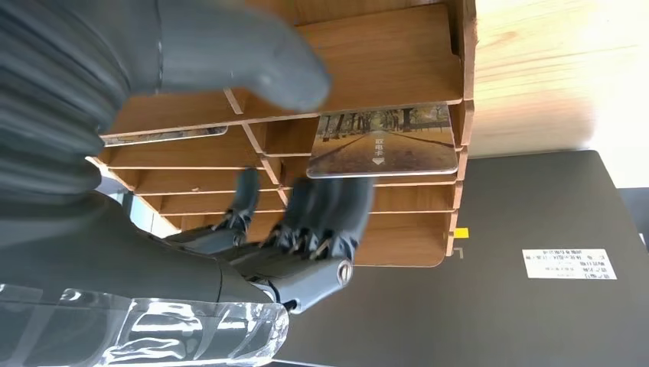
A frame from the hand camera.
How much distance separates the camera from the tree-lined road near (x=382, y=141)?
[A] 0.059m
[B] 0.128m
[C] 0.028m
B
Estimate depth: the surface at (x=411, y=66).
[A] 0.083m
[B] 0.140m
B
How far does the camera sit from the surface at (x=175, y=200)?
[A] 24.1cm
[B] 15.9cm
A
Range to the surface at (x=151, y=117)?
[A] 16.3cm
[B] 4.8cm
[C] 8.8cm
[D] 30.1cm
A
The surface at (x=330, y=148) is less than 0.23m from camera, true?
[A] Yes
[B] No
A
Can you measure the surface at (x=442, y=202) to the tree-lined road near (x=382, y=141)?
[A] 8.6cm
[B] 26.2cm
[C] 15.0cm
A
